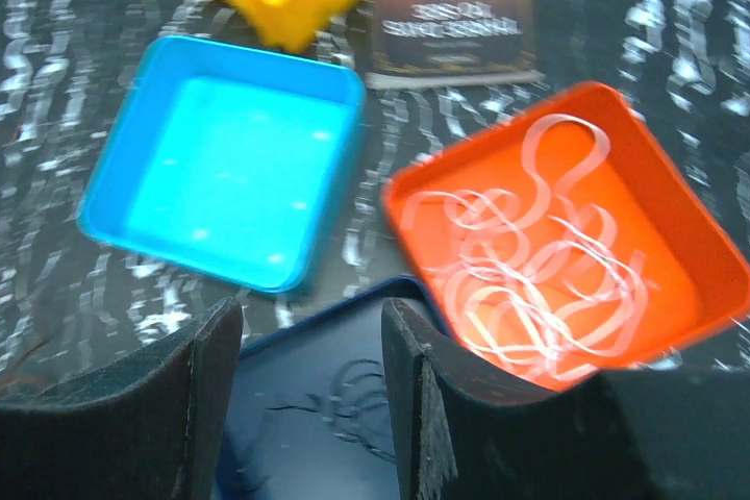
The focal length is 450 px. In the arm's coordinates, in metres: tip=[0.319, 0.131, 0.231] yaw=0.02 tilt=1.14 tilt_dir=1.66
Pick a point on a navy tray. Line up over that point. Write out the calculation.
Navy tray: at (307, 436)
Going straight down, the gripper lands at: (362, 347)
Error right in the picture ≈ -0.044 m
Error up in the picture ≈ -0.066 m
Picture right, in the arm's axes = (cos(yaw), sin(yaw)) = (cos(0.02), sin(0.02)) = (1.000, 0.020)
Picture up, in the arm's axes = (-sin(yaw), cos(yaw)) = (-0.020, 1.000)
Move = error right × picture right + error up × picture up = -0.044 × (1.000, 0.020) + (-0.066) × (-0.020, 1.000) = (-0.043, -0.067) m
Goal = tip + move = (0.319, 0.131) + (-0.043, -0.067) = (0.276, 0.064) m
Length of the move = √((-0.043)² + (-0.067)²) = 0.080 m
Lined up before the move (within 0.02 m)? 0.080 ≥ 0.02, so no
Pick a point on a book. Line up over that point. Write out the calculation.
Book: at (452, 42)
Going straight down, the gripper lands at: (362, 347)
Error right in the picture ≈ 0.088 m
Error up in the picture ≈ 0.262 m
Picture right, in the arm's axes = (cos(yaw), sin(yaw)) = (cos(0.02), sin(0.02)) = (1.000, 0.020)
Picture up, in the arm's axes = (-sin(yaw), cos(yaw)) = (-0.020, 1.000)
Move = error right × picture right + error up × picture up = 0.088 × (1.000, 0.020) + 0.262 × (-0.020, 1.000) = (0.083, 0.264) m
Goal = tip + move = (0.319, 0.131) + (0.083, 0.264) = (0.402, 0.395) m
Length of the move = √(0.083² + 0.264²) = 0.277 m
Lined up before the move (within 0.02 m)? 0.277 ≥ 0.02, so no
